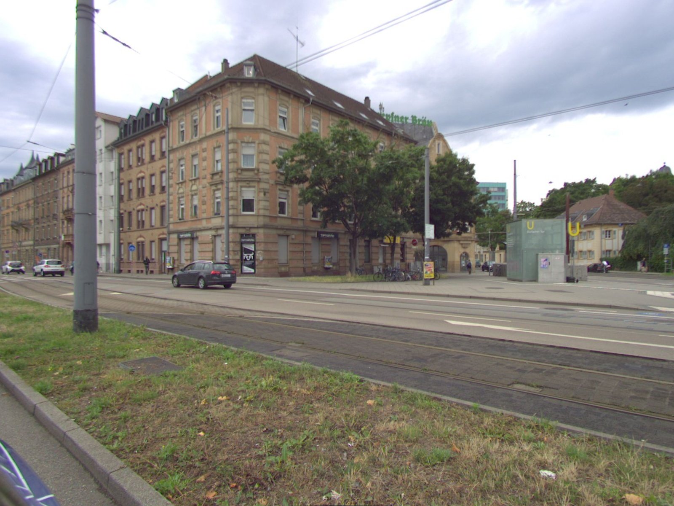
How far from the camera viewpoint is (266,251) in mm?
33795

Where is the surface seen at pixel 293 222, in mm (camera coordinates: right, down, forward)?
(-3726, -2494, 36049)

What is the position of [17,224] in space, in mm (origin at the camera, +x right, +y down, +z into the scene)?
(-58193, -5097, 77580)

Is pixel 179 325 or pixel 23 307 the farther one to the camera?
pixel 23 307

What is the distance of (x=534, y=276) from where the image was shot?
1087 inches

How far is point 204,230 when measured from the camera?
35.7m

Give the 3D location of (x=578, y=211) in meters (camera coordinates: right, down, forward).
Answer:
(44.66, -7.56, 77.05)

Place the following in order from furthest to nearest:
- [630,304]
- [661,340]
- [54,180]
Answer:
[54,180]
[630,304]
[661,340]

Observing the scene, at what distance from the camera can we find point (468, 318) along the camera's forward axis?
36.1 feet

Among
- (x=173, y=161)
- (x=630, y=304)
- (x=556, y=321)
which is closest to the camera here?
(x=556, y=321)

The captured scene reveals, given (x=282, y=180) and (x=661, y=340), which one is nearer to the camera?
(x=661, y=340)

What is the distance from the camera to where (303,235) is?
37.0m

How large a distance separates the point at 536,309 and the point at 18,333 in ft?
44.5

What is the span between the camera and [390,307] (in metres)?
14.0

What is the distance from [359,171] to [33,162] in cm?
7322

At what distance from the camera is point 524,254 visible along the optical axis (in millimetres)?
27743

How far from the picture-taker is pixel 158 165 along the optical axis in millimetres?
41889

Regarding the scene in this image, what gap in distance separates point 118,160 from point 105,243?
387 inches

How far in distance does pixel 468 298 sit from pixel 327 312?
7.69 metres

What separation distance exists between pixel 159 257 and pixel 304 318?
3537cm

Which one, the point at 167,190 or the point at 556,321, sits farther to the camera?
the point at 167,190

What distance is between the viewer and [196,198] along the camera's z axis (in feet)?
123

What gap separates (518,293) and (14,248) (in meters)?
78.6
